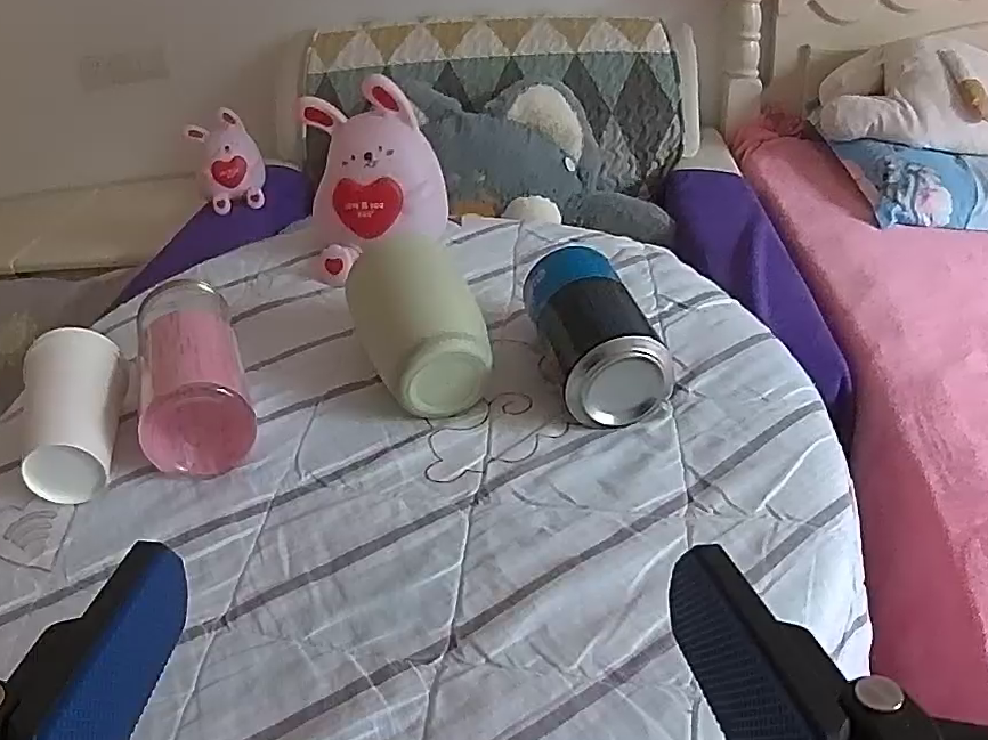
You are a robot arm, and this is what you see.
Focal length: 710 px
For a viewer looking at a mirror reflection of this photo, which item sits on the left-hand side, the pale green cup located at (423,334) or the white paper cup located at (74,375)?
the pale green cup
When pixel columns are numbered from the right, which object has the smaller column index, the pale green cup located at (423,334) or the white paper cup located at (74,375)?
the pale green cup
